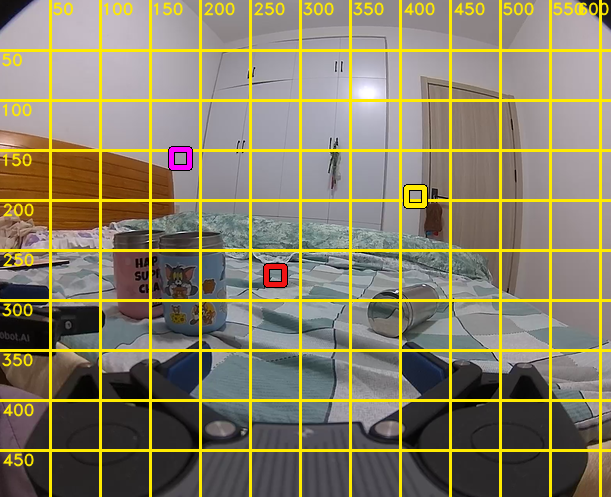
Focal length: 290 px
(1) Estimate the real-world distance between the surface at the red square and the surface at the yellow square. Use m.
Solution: 1.76 m
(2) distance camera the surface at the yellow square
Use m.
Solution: 2.17 m
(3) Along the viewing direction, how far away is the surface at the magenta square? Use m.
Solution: 2.34 m
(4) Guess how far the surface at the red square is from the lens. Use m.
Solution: 0.77 m
